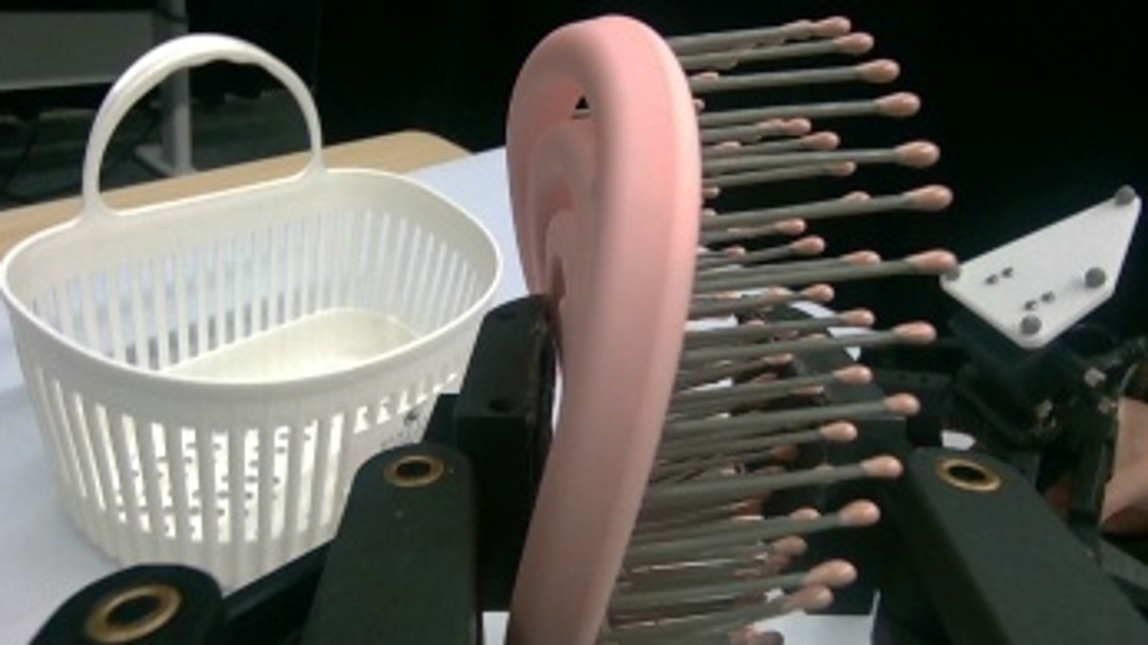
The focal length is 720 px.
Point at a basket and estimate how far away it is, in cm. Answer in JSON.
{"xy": [243, 319], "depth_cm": 30.5}
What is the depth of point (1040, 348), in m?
0.268
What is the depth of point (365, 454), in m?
0.232
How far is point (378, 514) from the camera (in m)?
0.065
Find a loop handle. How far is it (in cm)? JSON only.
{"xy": [190, 51], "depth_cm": 23.1}
